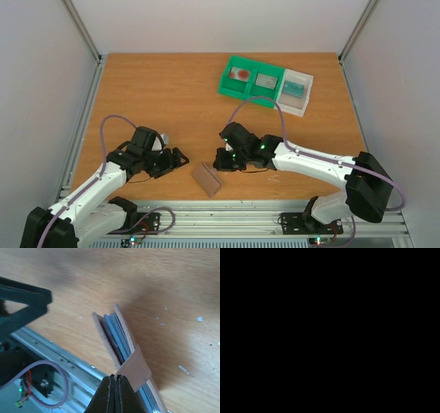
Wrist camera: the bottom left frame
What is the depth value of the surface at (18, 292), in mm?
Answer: The surface at (18, 292) sits about 132 millimeters away.
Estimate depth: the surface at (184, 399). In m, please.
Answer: 0.19 meters from the camera.
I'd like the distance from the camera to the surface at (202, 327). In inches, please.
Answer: I'd estimate 6 inches.
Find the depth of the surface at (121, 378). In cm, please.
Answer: The depth is 9 centimeters.
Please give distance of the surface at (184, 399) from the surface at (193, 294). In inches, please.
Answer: Around 4 inches, point to point.
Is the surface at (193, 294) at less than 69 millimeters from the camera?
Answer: no
